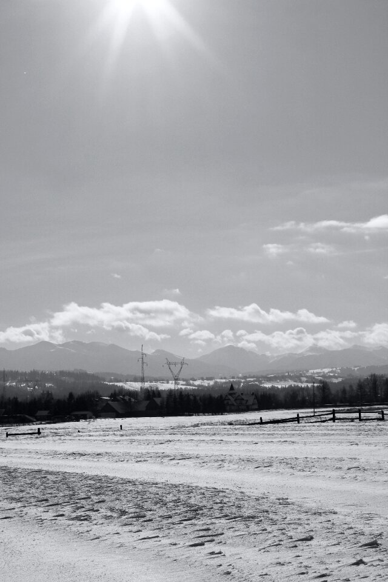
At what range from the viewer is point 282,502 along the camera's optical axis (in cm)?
1360

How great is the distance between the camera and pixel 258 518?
1161 centimetres

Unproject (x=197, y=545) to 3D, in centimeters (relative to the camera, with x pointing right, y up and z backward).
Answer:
(7, -471, -991)

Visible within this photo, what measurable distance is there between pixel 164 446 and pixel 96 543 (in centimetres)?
2375

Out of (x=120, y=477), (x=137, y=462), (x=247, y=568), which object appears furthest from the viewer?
(x=137, y=462)

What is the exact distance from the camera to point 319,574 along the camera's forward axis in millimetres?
8016

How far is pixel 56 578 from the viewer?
8711mm

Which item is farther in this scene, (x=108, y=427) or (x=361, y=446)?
(x=108, y=427)

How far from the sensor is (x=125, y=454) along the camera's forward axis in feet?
98.5

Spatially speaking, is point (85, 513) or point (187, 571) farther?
point (85, 513)

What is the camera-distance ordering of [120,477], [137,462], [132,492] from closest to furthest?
1. [132,492]
2. [120,477]
3. [137,462]

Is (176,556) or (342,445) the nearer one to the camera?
(176,556)

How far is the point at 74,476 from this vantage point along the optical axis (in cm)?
2080

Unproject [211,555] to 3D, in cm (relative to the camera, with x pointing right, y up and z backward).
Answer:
(31, -459, -928)

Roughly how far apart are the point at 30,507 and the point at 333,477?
9.56 meters

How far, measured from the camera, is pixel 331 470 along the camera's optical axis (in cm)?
1923

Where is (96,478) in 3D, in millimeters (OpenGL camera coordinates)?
(-3673, -7016, -20094)

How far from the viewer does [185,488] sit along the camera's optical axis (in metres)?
16.4

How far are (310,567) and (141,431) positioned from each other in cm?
4994

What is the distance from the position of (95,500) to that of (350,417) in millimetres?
50695

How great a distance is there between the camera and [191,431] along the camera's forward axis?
52406 millimetres

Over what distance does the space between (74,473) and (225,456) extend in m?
7.59

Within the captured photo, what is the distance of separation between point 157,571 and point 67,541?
2889 mm
